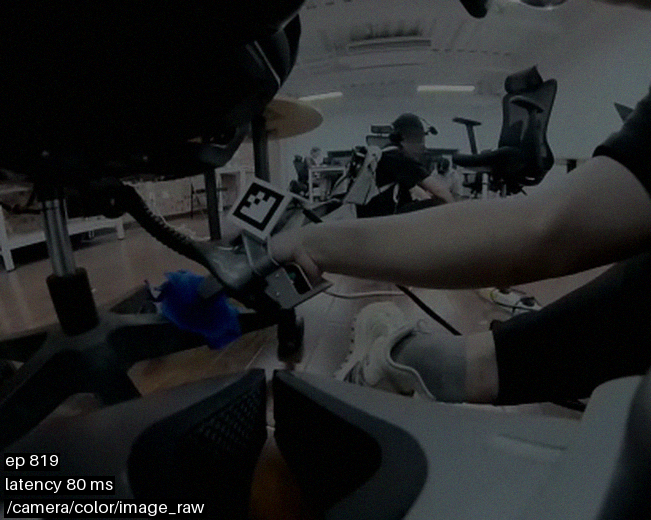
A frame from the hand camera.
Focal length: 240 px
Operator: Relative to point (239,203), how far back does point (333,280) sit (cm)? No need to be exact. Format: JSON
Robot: {"estimate_cm": 56}
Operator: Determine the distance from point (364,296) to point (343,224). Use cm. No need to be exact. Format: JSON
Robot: {"estimate_cm": 47}
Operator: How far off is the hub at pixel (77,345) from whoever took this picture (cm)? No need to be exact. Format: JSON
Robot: {"estimate_cm": 16}
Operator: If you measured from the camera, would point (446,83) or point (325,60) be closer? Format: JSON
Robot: {"estimate": "point (325,60)"}
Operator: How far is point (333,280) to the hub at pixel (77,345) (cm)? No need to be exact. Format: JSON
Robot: {"estimate_cm": 74}
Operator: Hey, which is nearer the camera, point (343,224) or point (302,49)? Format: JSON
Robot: {"estimate": "point (343,224)"}
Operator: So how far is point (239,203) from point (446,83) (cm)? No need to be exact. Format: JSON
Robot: {"estimate_cm": 642}
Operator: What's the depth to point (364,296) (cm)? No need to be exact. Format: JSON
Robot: {"estimate_cm": 73}
